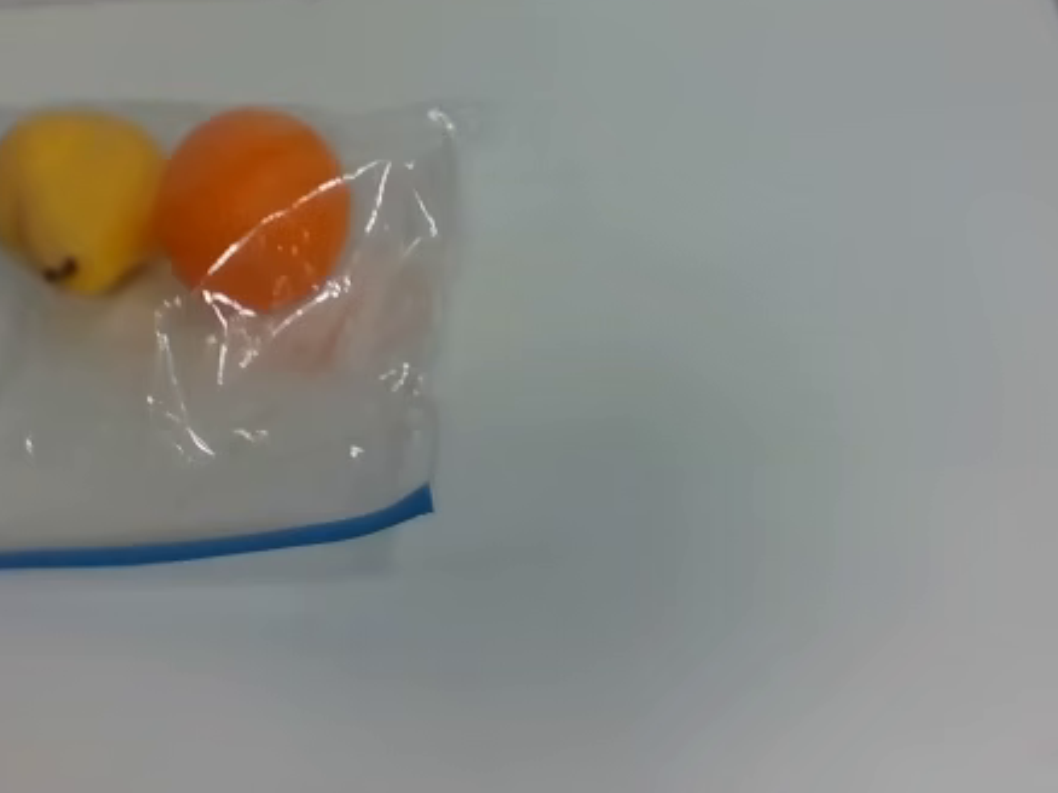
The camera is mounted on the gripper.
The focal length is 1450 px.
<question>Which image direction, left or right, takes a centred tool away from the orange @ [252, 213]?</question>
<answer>Right</answer>
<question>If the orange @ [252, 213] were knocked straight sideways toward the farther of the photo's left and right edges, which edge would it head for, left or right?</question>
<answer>Right</answer>
